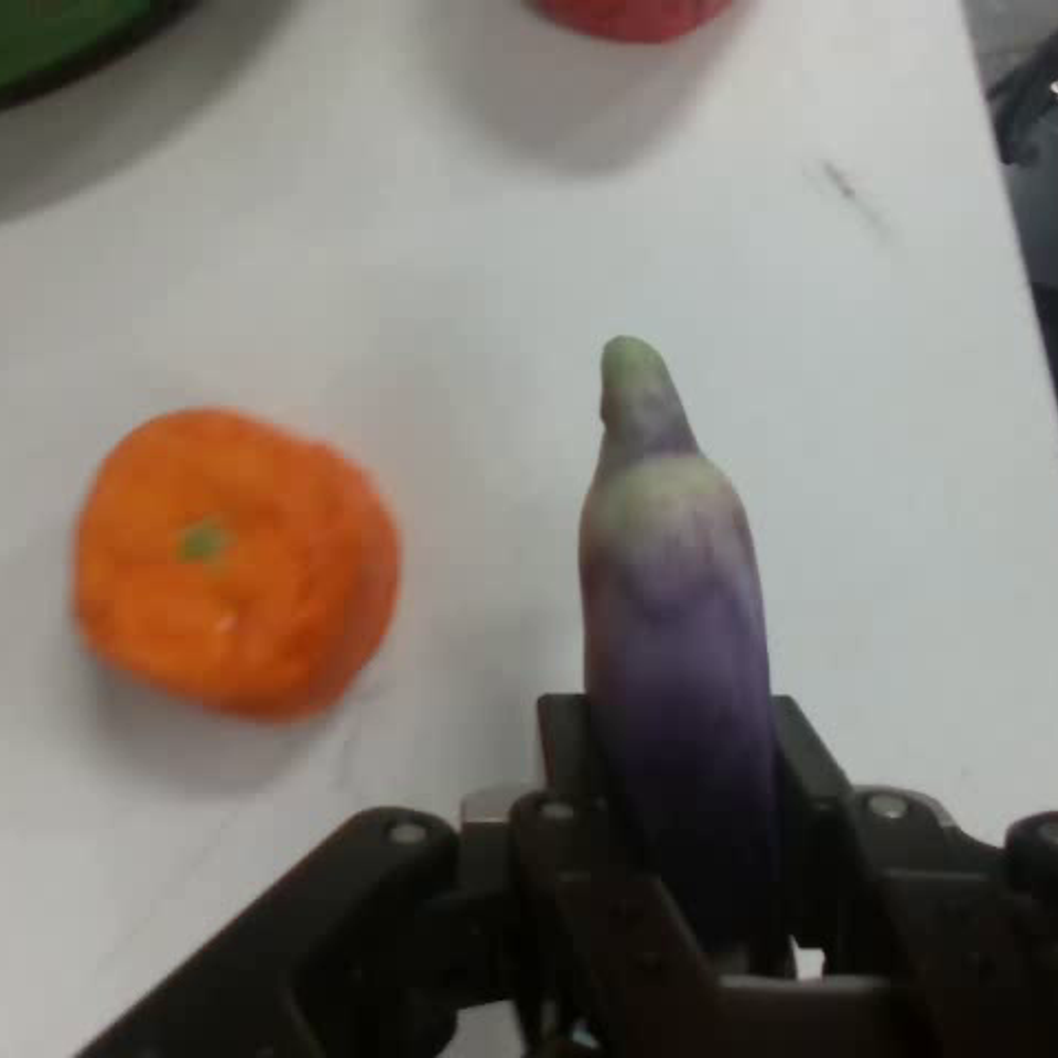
1. Estimate the orange located at (x=236, y=560)'s real width, not how big it looks in the image.
A. 60 mm
B. 107 mm
A.
2. please estimate depth for the orange located at (x=236, y=560)
A. 165 mm
B. 81 mm
C. 115 mm
D. 235 mm
D.
